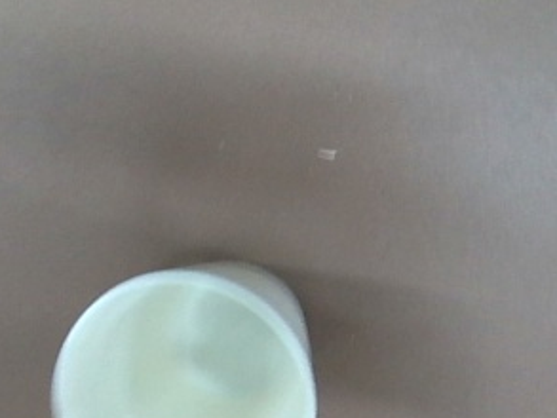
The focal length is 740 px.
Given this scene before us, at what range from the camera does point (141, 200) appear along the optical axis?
0.929ft

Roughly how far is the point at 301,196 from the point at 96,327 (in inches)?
3.66

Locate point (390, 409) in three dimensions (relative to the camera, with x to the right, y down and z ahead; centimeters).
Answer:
(4.3, 7.7, 27.7)

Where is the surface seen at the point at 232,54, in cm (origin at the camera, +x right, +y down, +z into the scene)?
(-1.7, -5.6, 27.5)

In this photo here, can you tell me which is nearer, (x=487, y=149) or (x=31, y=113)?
(x=487, y=149)

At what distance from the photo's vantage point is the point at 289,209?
0.276m

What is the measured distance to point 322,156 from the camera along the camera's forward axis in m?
0.273

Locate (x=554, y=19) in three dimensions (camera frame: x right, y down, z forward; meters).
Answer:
(0.092, -0.063, 0.260)

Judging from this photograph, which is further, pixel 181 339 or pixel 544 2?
pixel 181 339

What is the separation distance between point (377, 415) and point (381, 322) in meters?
0.037

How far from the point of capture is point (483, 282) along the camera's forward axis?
269 millimetres

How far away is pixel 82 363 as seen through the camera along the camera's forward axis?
219mm

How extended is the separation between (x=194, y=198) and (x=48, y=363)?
0.093 m

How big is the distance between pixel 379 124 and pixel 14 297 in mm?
160

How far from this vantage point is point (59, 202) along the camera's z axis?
287 millimetres

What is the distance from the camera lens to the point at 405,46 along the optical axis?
0.874 feet

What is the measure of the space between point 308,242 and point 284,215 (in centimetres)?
1.4

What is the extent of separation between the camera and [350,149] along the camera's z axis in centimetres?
27.2

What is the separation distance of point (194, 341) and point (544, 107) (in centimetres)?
15.3

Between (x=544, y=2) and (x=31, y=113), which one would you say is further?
(x=31, y=113)

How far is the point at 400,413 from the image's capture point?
10.88 inches
